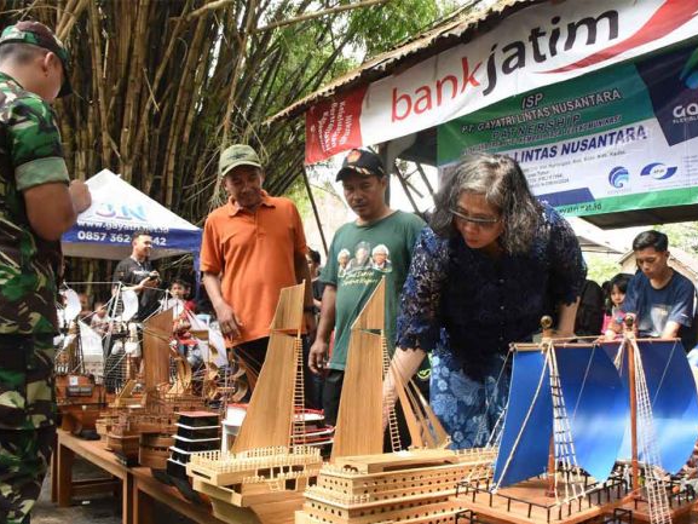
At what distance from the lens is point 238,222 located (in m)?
3.47

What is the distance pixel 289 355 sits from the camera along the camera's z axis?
7.21 feet

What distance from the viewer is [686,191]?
415 centimetres

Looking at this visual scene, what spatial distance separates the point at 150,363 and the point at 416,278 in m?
1.78

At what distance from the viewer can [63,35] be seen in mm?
6083

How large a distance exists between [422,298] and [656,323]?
3.08 metres

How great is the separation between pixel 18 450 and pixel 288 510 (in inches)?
31.8

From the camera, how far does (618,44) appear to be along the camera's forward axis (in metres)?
3.88

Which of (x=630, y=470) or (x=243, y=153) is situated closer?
(x=630, y=470)

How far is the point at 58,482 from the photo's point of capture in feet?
12.9

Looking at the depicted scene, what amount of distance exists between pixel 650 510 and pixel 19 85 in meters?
2.09

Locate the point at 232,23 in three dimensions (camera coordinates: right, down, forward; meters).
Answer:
(-1.37, -2.82, 8.10)

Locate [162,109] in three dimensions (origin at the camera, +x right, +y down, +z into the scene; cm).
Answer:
(-226, -185, 830)

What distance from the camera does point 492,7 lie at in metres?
4.50

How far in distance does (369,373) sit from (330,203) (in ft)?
103

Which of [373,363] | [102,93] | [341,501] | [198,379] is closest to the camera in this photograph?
[341,501]

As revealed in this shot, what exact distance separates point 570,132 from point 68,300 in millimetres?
3779

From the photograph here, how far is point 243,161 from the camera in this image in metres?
3.26

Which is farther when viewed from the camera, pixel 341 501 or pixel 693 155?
pixel 693 155

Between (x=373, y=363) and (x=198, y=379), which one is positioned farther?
(x=198, y=379)

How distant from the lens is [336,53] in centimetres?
871

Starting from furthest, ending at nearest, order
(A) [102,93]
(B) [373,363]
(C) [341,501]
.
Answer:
(A) [102,93], (B) [373,363], (C) [341,501]

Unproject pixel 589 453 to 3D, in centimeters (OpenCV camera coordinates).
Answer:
(52, 42, 148)
